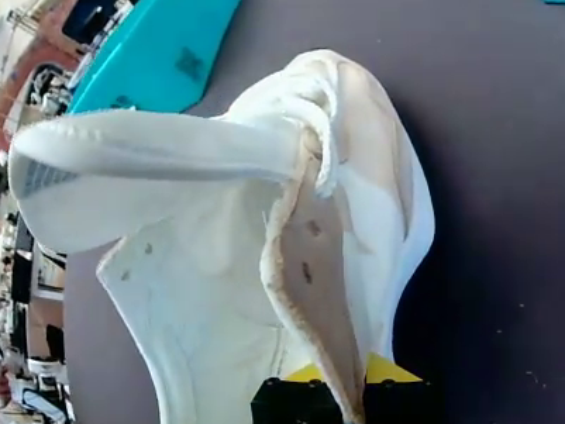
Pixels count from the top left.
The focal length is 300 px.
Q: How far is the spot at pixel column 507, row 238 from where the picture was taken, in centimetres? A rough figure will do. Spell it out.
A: Thirteen centimetres.
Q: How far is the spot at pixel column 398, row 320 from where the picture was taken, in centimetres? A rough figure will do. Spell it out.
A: Sixteen centimetres.
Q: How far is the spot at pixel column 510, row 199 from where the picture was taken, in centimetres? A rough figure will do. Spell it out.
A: Fourteen centimetres.
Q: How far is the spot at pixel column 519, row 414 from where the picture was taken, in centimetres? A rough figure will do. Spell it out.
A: Ten centimetres.
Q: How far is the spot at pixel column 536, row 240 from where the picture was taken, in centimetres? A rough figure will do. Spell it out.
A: Twelve centimetres.
